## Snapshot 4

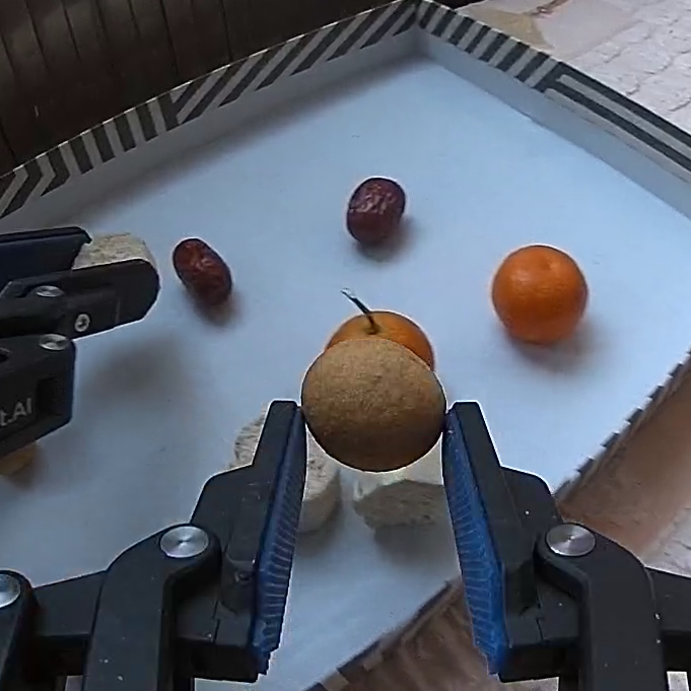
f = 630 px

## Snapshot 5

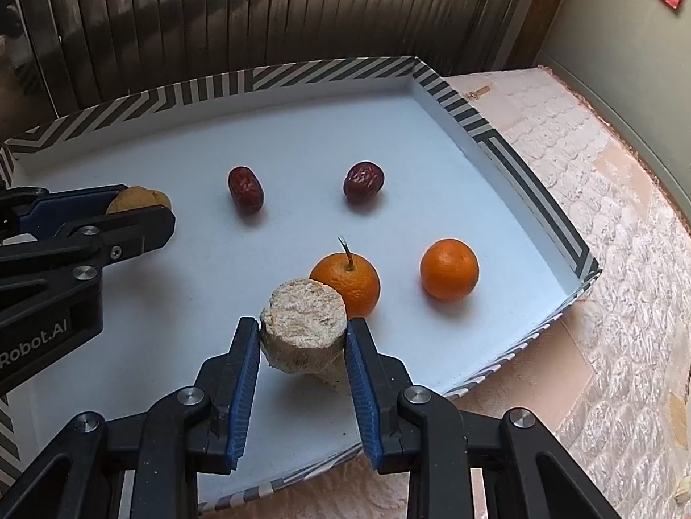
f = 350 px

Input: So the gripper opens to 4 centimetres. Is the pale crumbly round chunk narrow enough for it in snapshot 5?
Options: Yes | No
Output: Yes
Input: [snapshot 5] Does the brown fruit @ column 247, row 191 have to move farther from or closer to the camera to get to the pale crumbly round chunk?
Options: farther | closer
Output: closer
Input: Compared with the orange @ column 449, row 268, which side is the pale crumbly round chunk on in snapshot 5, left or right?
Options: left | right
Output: left
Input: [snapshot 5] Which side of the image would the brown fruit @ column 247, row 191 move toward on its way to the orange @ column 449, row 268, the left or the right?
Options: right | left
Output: right
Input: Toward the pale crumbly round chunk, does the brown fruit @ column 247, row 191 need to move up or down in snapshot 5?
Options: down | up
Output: down
